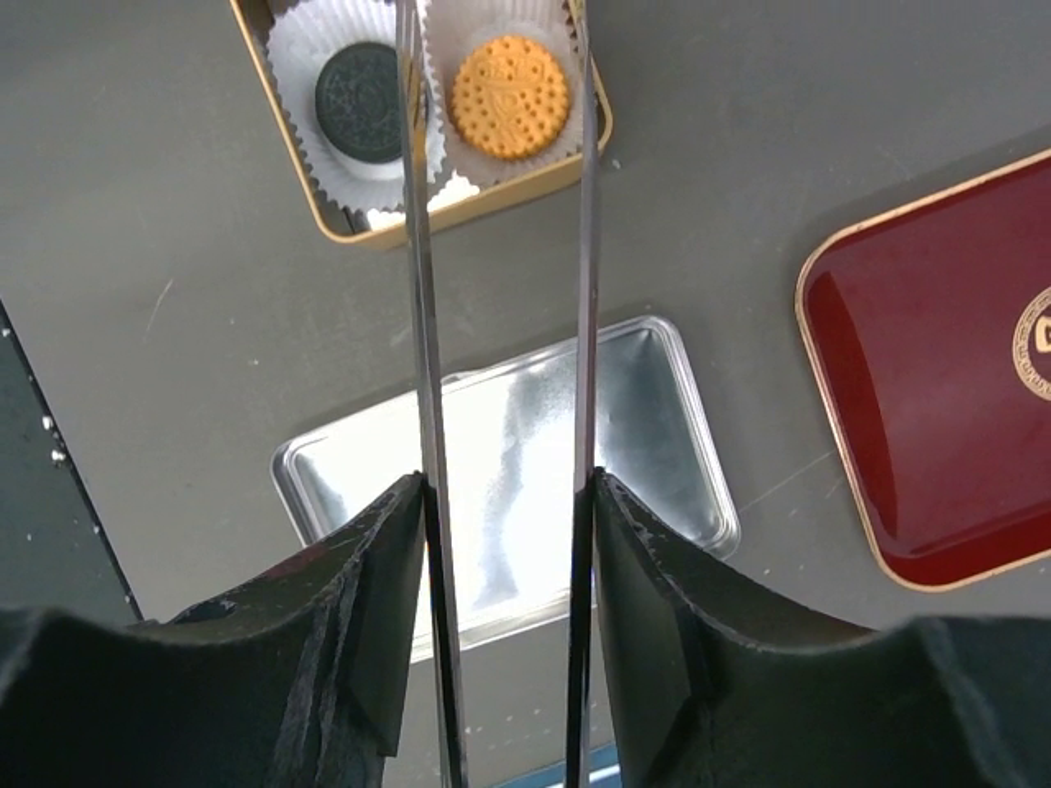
If someone accidentally deleted half the image and the black cookie at pixel (x=362, y=99) vanished, which half went, left or right?
left
Is this statement false or true: the dotted orange cookie at pixel (x=509, y=96) is not to the right of the fluted paper cup?
false
One statement says the fluted paper cup is right of the image centre; another says it is left. Which should be accepted, the first or the second?
the second
